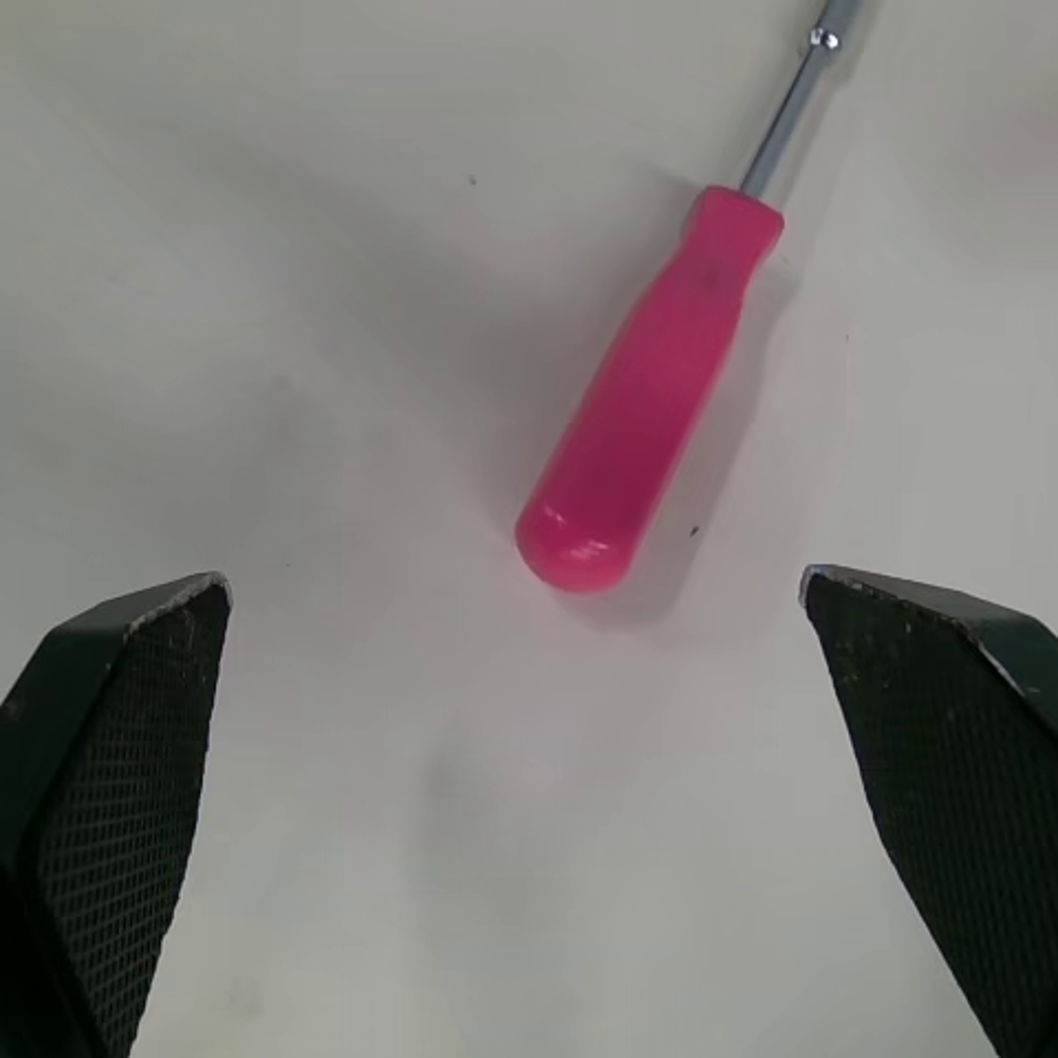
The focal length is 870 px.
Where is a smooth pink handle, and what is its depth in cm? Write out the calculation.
Position in the image: (585, 519)
Endpoints: (601, 364), (697, 415)
Apparent size = √((697 − 601)² + (415 − 364)²) = 109 px
Physical size ≈ 1.9 cm
Depth = focal length × physical size ÷ apparent size = 870 × 1.9 ÷ 109 = 15.2 cm
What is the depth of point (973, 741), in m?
0.071
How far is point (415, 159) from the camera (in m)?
0.181
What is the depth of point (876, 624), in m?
0.087
